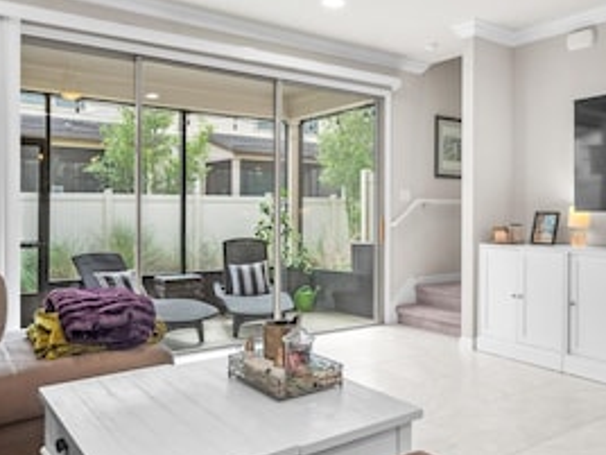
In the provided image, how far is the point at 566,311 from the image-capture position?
154 inches

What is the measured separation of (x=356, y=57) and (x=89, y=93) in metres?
2.35

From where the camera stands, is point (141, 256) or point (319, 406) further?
point (141, 256)

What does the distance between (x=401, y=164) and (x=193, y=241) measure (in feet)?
7.12

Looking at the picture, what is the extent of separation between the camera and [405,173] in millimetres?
5816

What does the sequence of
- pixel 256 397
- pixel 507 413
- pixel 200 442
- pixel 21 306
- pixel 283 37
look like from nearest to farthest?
pixel 200 442, pixel 256 397, pixel 507 413, pixel 21 306, pixel 283 37

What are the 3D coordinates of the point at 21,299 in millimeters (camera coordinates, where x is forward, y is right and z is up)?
(4296, -1838, -486)

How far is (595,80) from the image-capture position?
4.23 m

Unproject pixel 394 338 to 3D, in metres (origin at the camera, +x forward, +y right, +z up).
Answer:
(5.17, 0.85, -0.98)

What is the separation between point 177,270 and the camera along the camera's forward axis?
485cm

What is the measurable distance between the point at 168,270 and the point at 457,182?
10.4ft

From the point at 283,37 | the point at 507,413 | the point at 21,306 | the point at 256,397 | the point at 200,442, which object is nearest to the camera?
the point at 200,442

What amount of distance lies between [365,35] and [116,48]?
2005mm

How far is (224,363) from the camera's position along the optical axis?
8.68 feet

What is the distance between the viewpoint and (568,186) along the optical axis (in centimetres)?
445

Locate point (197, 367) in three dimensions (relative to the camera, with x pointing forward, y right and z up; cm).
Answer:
(257, -42, -59)

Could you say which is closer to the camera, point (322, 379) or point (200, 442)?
point (200, 442)

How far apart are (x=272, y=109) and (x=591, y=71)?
2645mm

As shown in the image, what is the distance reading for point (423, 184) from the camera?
5956 millimetres

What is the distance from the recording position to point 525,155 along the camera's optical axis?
4.84m

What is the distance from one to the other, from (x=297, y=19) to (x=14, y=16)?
1.94m

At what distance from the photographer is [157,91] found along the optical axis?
4.75 m

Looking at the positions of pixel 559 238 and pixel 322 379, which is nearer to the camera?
pixel 322 379
